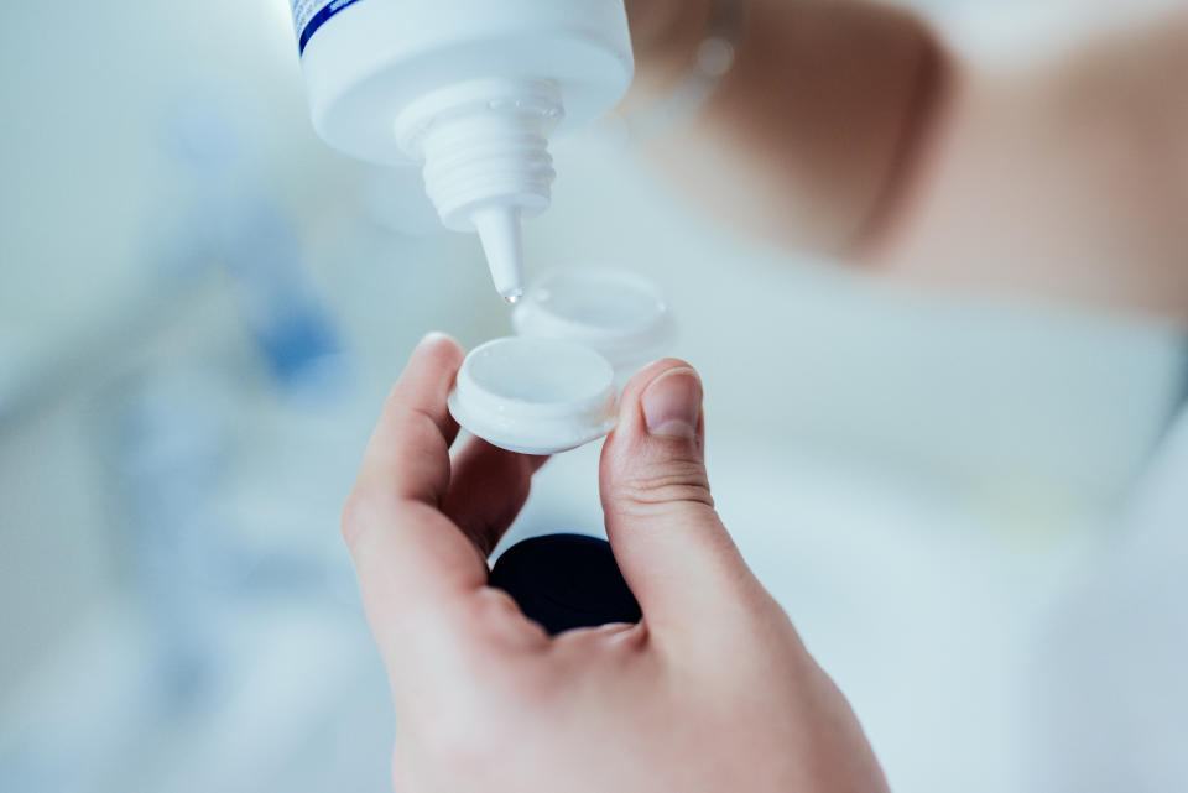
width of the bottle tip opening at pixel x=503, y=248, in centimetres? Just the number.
0.7
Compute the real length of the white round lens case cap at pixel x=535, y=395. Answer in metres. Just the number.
0.027
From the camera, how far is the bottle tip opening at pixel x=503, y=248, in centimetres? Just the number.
17.0
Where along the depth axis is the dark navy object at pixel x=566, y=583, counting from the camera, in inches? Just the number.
7.3
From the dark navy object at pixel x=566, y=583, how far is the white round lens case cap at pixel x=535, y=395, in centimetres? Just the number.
3.6
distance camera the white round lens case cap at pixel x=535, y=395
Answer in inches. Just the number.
6.8
